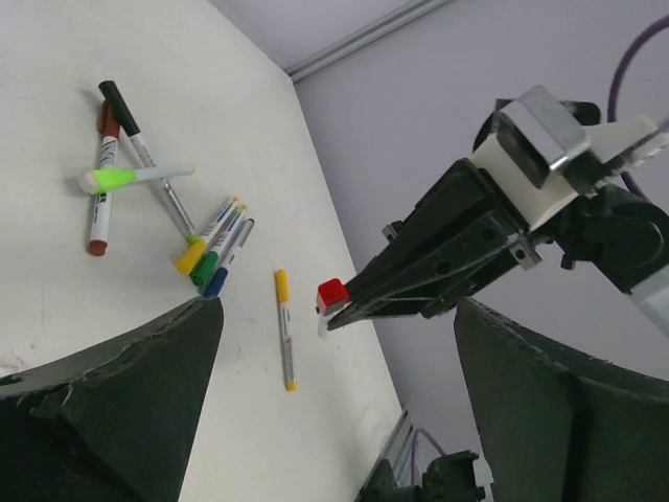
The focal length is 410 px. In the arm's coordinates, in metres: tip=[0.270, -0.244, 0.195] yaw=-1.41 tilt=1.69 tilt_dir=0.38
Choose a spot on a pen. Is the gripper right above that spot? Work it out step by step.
Pen: at (108, 88)
Spot straight below the gripper: (23, 426)
Offset right in the image ≈ -0.105 m, after correcting for the viewing angle (in raw pixels, the point is right of the landing spot)
Offset up in the image ≈ 0.209 m
Image right, in the arm's axes = (cos(yaw), sin(yaw)) = (cos(-1.41), sin(-1.41)) = (0.160, -0.987)
Image up, in the arm's axes = (-sin(yaw), cos(yaw)) = (0.987, 0.160)
Move = offset right × image right + offset up × image up = -0.105 × (0.160, -0.987) + 0.209 × (0.987, 0.160) = (0.189, 0.137) m
New position = tip + move = (0.270, -0.244) + (0.189, 0.137) = (0.459, -0.107) m
Distance to move = √(0.189² + 0.137²) = 0.233 m
Lined up (within 0.02 m)? 0.233 ≥ 0.02, so no
